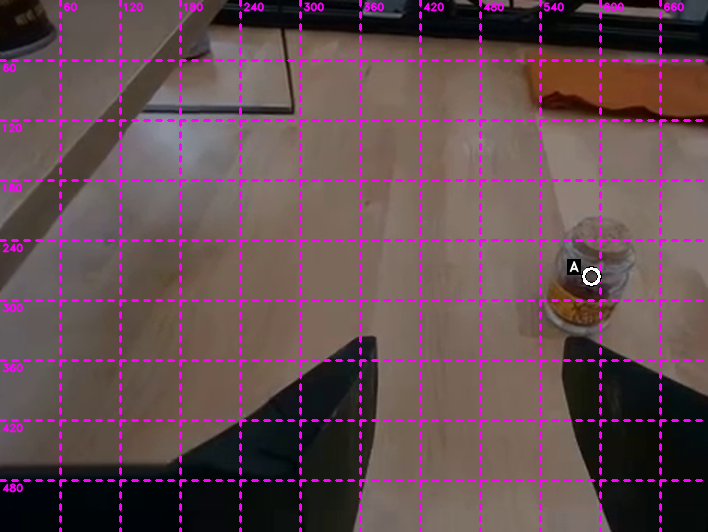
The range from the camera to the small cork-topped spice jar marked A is 269 millimetres.
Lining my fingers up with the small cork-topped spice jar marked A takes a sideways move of 78 millimetres to the right.
